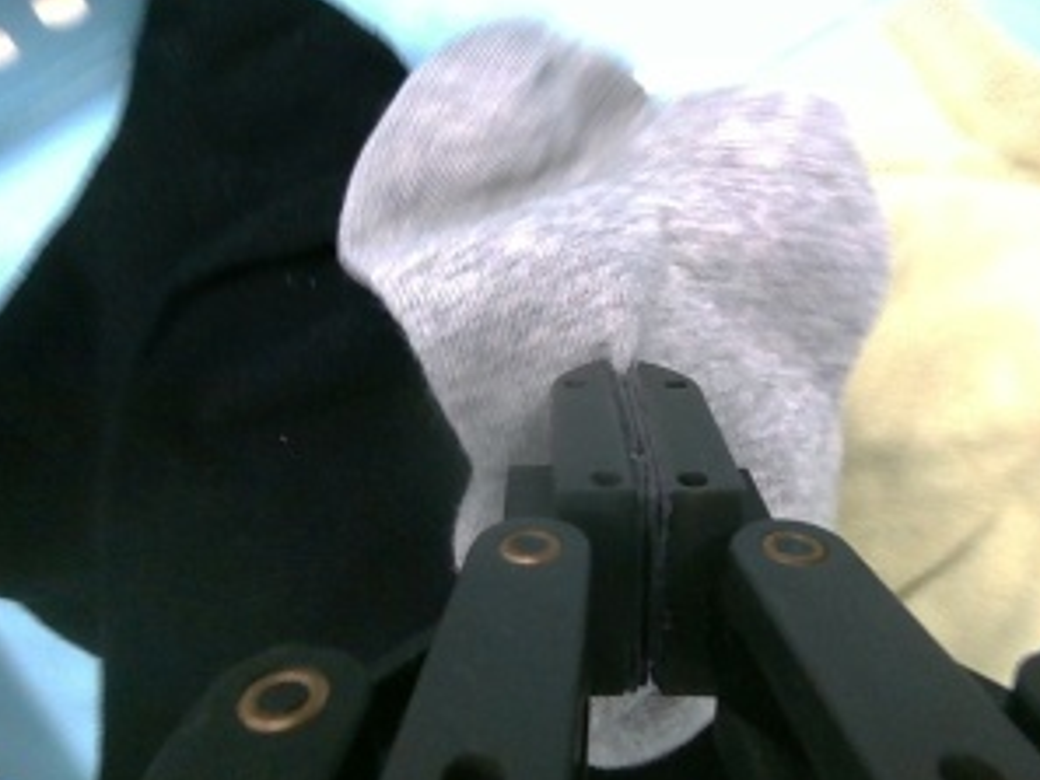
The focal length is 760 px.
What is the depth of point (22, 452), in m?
0.148
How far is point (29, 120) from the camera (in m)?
0.151
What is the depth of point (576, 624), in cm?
6.1
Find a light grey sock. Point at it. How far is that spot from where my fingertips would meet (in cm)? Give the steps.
Where the fingertips would meet: pixel (611, 428), depth ~ 11.4 cm
Light grey sock: pixel (586, 225), depth ~ 10.9 cm
Forward = object depth - fingertip depth = 10.9 - 11.4 = -0.5 cm
Right of the fingertips ~ -0.4 cm
Down from the fingertips ~ -2.9 cm
Total distance = sqrt(forward**2 + right**2 + down**2) = sqrt((-0.5)**2 + (-0.4)**2 + (-2.9)**2) = 3.0 cm
